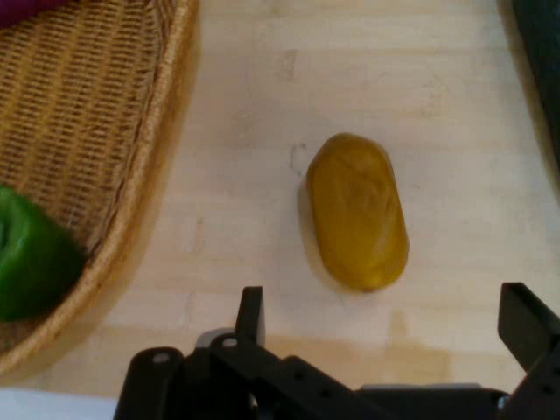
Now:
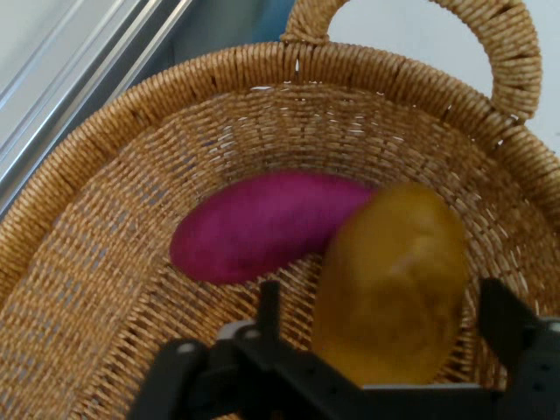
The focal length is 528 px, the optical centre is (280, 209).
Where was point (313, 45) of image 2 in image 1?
out of view
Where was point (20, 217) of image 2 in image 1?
out of view
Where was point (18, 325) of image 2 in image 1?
out of view
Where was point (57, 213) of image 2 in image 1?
out of view
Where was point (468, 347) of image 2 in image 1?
[155, 16]
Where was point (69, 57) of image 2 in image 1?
out of view
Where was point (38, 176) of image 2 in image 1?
out of view
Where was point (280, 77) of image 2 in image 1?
out of view
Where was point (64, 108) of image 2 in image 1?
out of view
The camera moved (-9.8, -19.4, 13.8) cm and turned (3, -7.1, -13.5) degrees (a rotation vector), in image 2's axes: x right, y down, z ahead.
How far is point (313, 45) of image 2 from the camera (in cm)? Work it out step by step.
Same point in image 1: out of view, so can't triangulate
Depth by eye ≈ 24.8 cm
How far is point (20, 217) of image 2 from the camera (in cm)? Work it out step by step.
Same point in image 1: out of view, so can't triangulate
Depth by eye ≈ 23.0 cm
